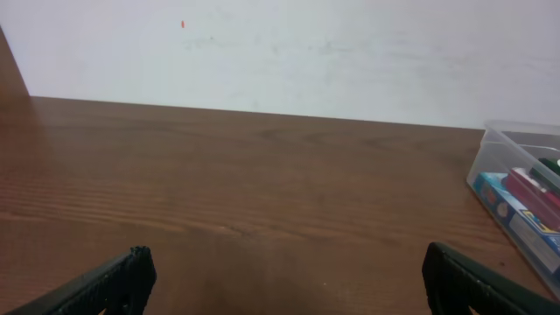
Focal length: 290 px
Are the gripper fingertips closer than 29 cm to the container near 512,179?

no

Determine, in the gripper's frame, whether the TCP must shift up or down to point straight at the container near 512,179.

down

